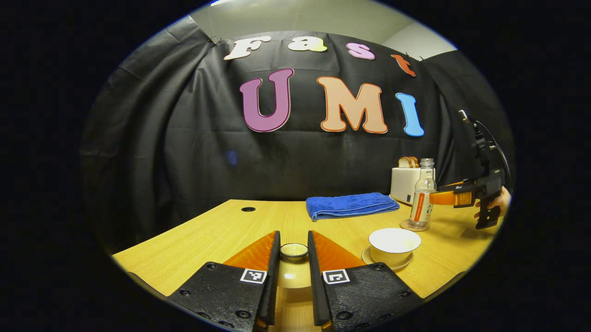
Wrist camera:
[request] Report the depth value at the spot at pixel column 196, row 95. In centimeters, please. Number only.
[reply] 51.3
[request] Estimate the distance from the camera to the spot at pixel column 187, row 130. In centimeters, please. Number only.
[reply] 51.1
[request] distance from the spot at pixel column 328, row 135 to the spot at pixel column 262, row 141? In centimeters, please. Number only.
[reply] 28.4
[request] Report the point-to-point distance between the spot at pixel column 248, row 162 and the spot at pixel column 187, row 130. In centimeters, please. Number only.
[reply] 33.4
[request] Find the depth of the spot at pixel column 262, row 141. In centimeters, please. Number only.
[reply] 61.9
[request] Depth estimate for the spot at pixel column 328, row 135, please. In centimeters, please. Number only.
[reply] 59.5
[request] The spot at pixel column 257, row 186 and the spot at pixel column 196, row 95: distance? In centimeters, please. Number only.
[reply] 59.3
